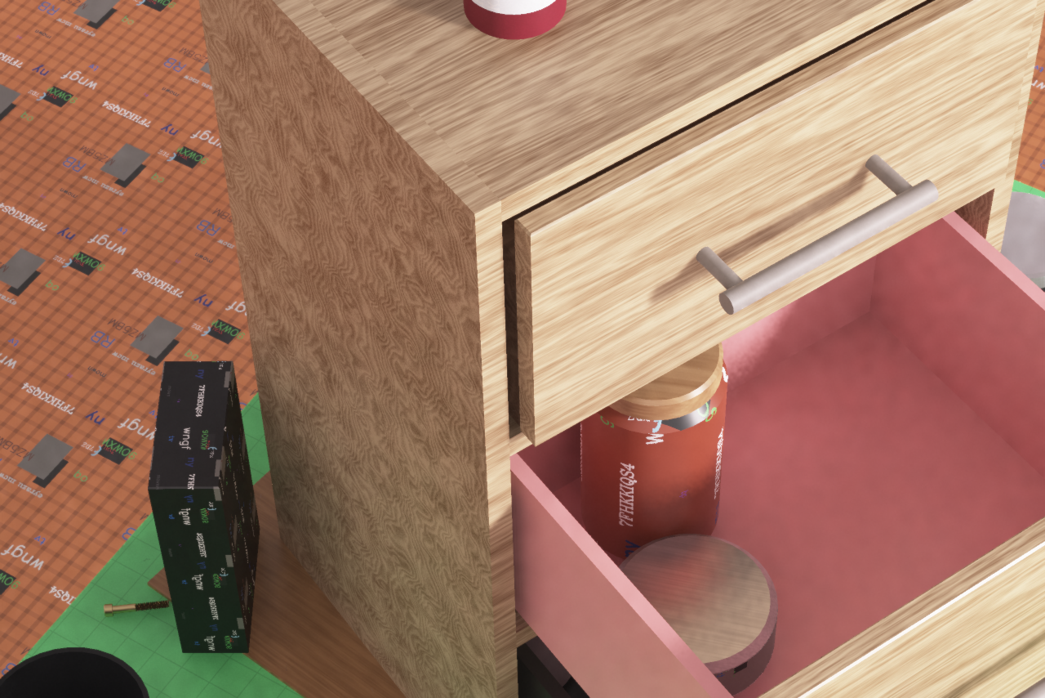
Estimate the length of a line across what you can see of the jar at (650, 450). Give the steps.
Physical size ≈ 7.1 cm
Opposite edges: (580, 450), (722, 450)
Apparent size = 722 - 580 = 142 px
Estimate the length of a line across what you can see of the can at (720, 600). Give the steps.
Physical size ≈ 8.1 cm
Opposite edges: (664, 537), (770, 656)
Apparent size = √((770 - 664)² + (656 - 537)²) = 159 px
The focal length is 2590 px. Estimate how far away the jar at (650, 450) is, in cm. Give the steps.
Depth = focal length × physical size / apparent size = 2590 × 7.1 / 142 = 129.5 cm
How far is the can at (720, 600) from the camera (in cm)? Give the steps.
Depth = focal length × physical size / apparent size = 2590 × 8.1 / 159 = 131.9 cm
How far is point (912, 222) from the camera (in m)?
1.267
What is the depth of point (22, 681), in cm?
140.3
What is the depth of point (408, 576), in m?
1.387
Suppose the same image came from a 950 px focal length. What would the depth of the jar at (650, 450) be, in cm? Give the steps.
Depth = focal length × physical size / apparent size = 950 × 7.1 / 142 = 47.5 cm
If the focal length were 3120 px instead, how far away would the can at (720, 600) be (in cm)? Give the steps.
Depth = focal length × physical size / apparent size = 3120 × 8.1 / 159 = 158.9 cm
